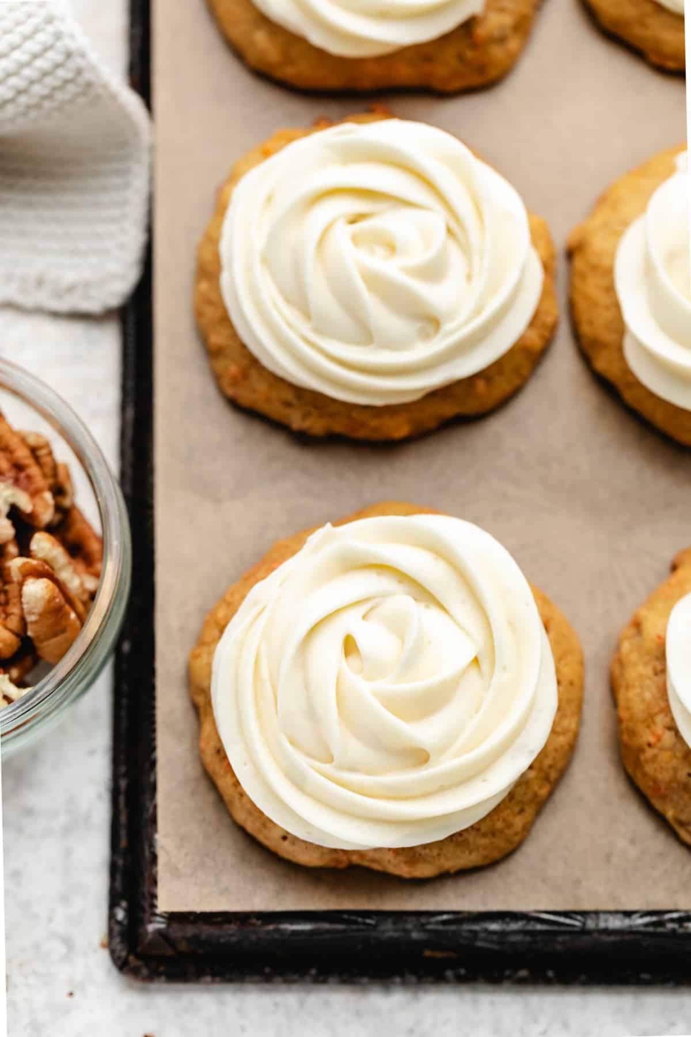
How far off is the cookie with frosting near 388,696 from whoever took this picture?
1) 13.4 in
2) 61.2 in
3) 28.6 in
1
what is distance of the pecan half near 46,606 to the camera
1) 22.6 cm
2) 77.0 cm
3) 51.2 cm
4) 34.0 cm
4
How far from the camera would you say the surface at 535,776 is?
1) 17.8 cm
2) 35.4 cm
2
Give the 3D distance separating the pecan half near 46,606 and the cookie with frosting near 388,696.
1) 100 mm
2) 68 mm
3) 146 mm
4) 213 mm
2
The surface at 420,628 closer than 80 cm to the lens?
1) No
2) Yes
2
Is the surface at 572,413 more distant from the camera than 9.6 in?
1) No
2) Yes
2
